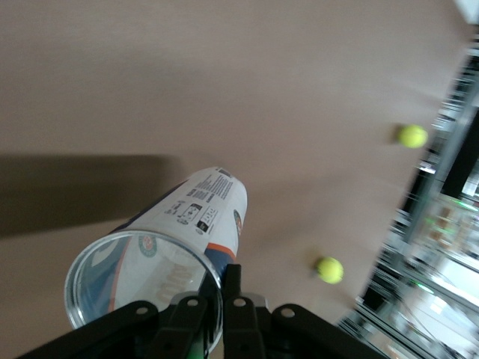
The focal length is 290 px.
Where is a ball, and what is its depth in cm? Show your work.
Pixel: (330, 267)
Edge pixels: (317, 270), (343, 270)
Apparent size = 343 - 317 = 26 px
Physical size ≈ 6.7 cm
Distance from the camera = focal length * physical size / apparent size = 290 * 6.7 / 26 = 74.7 cm
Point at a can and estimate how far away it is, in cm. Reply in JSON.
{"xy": [163, 265], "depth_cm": 20.5}
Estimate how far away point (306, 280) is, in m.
0.796
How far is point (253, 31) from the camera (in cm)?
35.4
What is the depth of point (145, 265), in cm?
19.5
